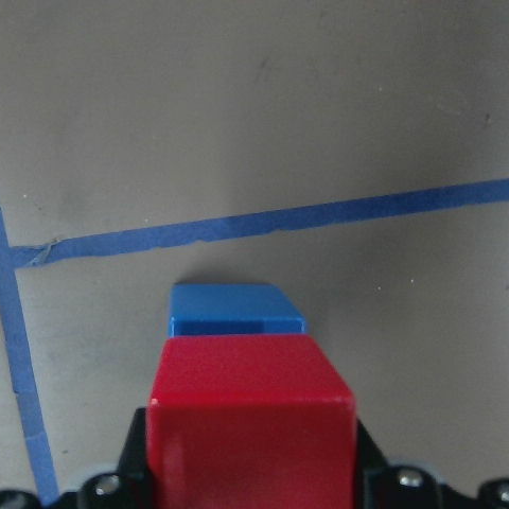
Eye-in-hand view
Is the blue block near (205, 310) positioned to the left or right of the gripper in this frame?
Left.

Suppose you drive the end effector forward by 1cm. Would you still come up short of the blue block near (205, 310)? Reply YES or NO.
YES.

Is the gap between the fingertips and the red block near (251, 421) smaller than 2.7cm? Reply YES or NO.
NO.

